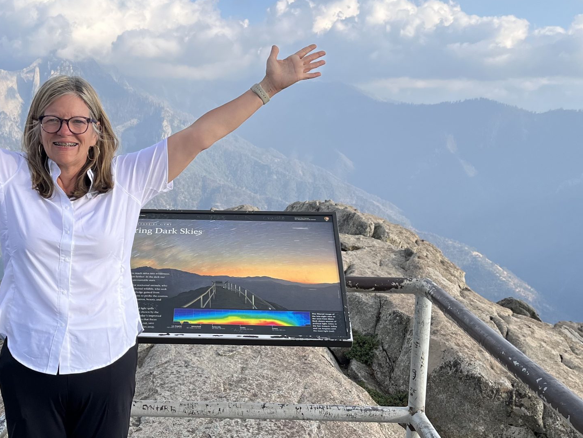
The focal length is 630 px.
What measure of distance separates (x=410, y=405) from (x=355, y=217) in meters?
14.2

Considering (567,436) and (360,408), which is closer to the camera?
(360,408)

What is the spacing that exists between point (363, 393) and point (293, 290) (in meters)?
3.29

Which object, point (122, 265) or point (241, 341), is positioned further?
point (241, 341)

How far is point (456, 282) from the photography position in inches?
557

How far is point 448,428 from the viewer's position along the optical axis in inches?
318

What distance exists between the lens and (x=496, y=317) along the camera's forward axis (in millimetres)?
12006

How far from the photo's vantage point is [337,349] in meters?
9.29

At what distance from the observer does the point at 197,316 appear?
4.70 m

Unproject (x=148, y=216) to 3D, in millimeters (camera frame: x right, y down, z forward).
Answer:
(-1233, -18, 5347)

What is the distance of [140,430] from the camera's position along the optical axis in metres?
5.65

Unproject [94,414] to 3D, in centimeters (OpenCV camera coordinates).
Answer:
(-97, 96, 302)

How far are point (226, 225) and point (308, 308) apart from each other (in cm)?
105

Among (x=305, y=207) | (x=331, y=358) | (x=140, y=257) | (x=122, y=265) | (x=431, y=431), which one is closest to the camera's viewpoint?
(x=122, y=265)

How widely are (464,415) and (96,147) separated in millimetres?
6428

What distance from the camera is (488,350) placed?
344cm

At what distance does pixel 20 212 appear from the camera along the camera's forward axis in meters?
2.94

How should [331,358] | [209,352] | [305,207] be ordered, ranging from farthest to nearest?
[305,207]
[331,358]
[209,352]

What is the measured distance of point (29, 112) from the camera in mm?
3161

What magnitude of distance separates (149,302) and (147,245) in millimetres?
628

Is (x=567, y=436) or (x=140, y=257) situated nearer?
(x=140, y=257)

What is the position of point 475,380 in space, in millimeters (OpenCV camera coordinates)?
(2224, 1979, 8157)

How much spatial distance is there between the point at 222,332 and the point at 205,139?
1.70 meters
